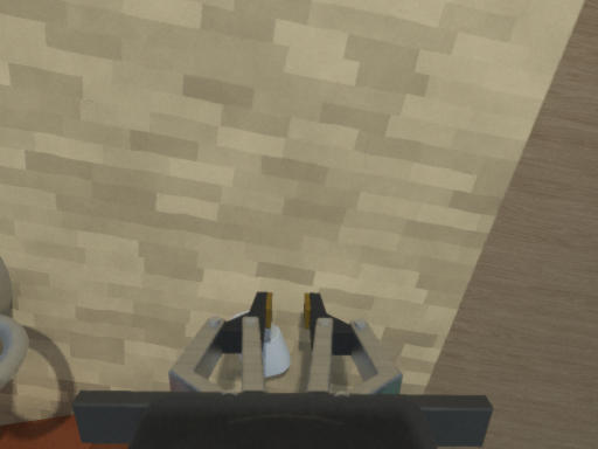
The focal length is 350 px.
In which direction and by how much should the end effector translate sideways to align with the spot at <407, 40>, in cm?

5 centimeters to the right

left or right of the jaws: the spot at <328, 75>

Right

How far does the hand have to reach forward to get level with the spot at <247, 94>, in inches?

Approximately 1 inch

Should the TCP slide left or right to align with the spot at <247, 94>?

Left

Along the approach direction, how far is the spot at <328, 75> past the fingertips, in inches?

Approximately 1 inch

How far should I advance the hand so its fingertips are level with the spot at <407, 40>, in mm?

Approximately 22 millimeters

